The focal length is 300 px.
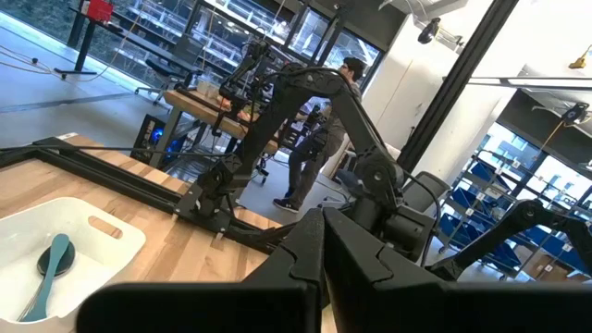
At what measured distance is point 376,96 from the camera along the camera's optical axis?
451.0 centimetres

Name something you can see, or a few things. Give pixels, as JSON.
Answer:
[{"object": "person", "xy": [305, 149]}]

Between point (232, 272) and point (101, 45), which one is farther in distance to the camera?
point (101, 45)

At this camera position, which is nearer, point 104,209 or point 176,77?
point 104,209

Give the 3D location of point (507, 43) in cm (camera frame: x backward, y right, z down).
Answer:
(-337.7, 238.6, -144.6)

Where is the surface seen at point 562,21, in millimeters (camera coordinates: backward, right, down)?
(-2848, 2540, -1420)

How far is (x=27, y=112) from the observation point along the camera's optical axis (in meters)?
2.52

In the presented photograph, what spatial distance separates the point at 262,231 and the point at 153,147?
2.11 m

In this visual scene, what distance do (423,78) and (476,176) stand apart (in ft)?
5.34

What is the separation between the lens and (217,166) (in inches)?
25.95

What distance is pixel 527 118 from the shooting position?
14.303 feet

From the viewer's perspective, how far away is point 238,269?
24.25 inches

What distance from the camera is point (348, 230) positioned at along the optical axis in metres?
0.08

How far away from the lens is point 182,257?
0.57 meters

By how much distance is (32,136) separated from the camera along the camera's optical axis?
2.23 m

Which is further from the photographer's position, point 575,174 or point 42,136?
point 575,174

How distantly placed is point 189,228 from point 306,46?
13.662 feet

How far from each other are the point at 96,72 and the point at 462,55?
5.20m
